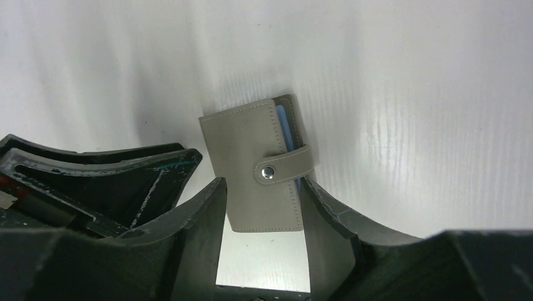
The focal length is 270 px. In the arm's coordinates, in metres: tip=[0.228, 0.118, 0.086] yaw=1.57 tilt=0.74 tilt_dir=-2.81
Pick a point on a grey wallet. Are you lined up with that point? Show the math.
Grey wallet: at (259, 153)
Spot straight below the gripper: (283, 160)
Error right in the picture ≈ -0.021 m
Error up in the picture ≈ 0.003 m
Picture right, in the arm's axes = (cos(yaw), sin(yaw)) = (cos(1.57), sin(1.57)) = (0.001, 1.000)
Picture up, in the arm's axes = (-sin(yaw), cos(yaw)) = (-1.000, 0.001)
Move = error right * picture right + error up * picture up = -0.021 * (0.001, 1.000) + 0.003 * (-1.000, 0.001) = (-0.003, -0.021) m
Target = tip + move = (0.228, 0.118) + (-0.003, -0.021) = (0.225, 0.097) m
Distance to move = sqrt((-0.003)^2 + (-0.021)^2) = 0.021 m
Lined up (within 0.02 m)? 0.021 >= 0.02, so no
